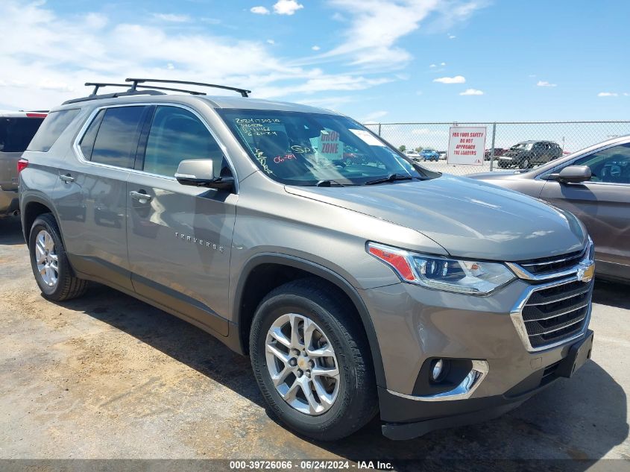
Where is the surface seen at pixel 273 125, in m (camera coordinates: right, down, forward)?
(-0.27, -0.73, 3.46)

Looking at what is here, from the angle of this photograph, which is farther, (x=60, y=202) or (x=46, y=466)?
(x=60, y=202)

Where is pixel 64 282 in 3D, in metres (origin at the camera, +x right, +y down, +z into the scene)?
(-2.27, 0.42, 4.70)

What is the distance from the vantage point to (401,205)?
104 inches

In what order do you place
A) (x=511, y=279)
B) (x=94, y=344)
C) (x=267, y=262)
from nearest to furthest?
(x=511, y=279)
(x=267, y=262)
(x=94, y=344)

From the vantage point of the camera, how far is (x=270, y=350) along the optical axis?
113 inches

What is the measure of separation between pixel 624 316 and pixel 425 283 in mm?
3428

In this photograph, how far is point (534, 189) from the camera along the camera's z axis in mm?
5434

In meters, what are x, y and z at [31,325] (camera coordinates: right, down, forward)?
(-2.39, 0.76, 4.39)

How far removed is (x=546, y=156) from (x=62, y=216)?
1024 centimetres

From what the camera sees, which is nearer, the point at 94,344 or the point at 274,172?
the point at 274,172

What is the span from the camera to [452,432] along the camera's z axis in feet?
9.54

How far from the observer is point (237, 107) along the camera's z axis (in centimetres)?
351

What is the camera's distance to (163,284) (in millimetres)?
3529

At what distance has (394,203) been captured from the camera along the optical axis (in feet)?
8.76

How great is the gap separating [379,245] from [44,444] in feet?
6.72

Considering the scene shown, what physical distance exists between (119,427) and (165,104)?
2161mm

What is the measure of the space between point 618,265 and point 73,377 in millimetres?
4676

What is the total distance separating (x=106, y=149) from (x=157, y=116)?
69 cm

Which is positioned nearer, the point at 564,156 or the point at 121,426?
the point at 121,426

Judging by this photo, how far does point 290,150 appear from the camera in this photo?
3281 mm

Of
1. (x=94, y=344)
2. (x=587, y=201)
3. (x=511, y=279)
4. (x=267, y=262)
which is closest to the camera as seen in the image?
(x=511, y=279)

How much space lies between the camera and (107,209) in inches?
154
